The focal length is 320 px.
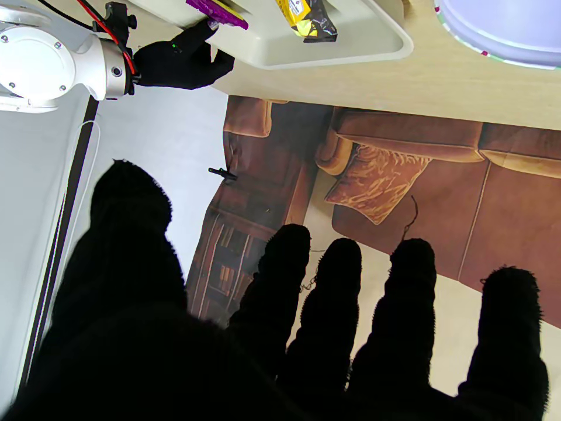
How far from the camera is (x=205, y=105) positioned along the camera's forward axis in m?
1.066

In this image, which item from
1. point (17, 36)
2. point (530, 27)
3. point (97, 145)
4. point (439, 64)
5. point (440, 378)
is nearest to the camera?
point (530, 27)

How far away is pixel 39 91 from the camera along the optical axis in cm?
35.6

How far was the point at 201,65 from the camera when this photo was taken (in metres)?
0.483

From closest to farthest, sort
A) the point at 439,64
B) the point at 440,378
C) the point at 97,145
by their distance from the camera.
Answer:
the point at 439,64 → the point at 440,378 → the point at 97,145

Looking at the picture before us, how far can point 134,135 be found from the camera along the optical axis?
972 mm

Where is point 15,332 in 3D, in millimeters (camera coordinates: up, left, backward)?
(-338, 733, -858)

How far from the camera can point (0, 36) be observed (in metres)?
0.321

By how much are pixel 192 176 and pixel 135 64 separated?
64.3 cm

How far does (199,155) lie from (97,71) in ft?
2.204

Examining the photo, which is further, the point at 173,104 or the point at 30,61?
the point at 173,104

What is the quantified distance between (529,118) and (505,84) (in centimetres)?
13.0

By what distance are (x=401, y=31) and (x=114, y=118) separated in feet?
2.896

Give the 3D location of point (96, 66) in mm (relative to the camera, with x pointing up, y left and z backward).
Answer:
(180, 231, -395)

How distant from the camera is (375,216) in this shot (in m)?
0.902

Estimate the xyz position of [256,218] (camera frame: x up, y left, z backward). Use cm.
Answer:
(-2.5, 7.2, -95.6)

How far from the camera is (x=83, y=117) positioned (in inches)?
33.83

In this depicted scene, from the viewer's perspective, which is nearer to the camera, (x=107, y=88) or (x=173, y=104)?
(x=107, y=88)

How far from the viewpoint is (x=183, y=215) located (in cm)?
106.8

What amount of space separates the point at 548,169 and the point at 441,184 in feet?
0.677

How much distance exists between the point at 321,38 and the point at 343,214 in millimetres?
645

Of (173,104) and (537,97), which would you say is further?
(173,104)

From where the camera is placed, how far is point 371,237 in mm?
899
